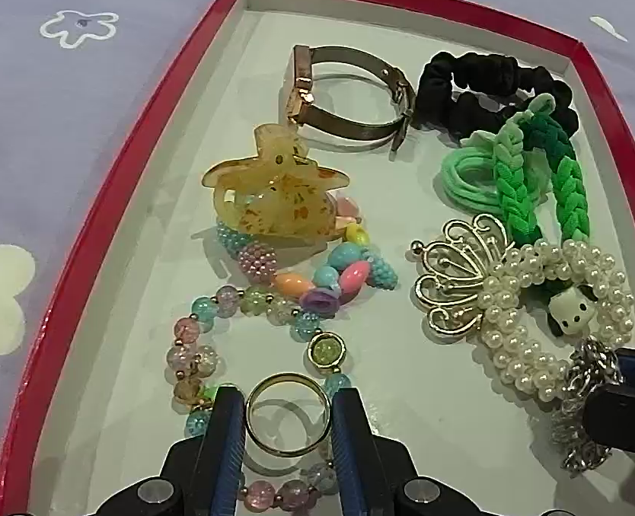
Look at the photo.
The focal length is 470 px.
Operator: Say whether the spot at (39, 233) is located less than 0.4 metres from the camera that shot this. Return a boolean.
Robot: true
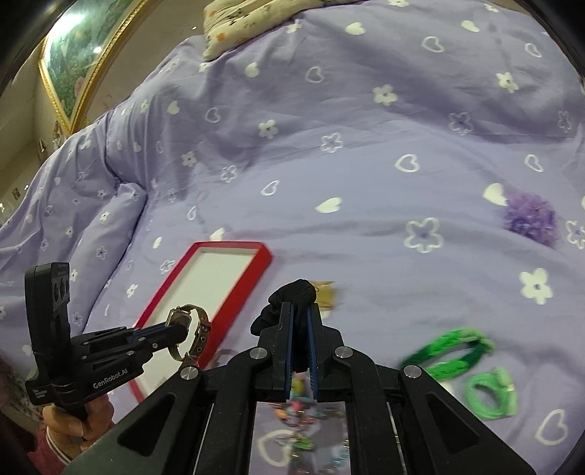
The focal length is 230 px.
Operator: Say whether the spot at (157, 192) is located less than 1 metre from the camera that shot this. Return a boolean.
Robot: true
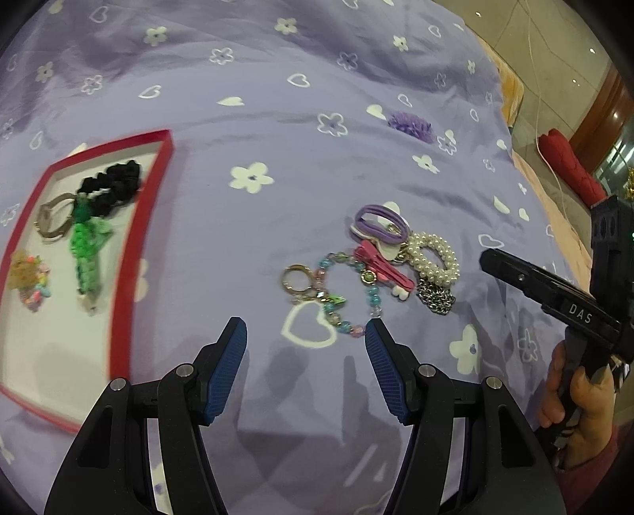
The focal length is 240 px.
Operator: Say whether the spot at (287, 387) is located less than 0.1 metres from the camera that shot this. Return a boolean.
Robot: false
